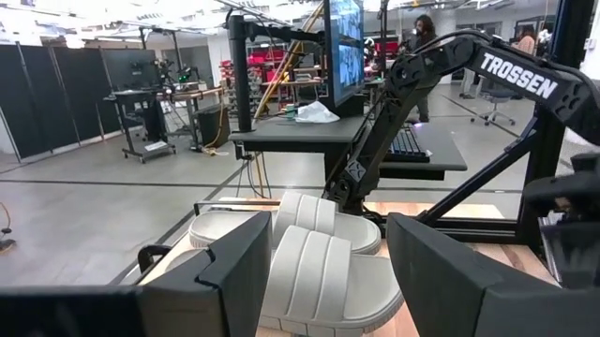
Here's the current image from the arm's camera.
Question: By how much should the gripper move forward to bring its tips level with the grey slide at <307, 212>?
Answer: 0.243m in the pointing direction.

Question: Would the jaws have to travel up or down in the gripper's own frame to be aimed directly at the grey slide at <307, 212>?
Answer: Move down.

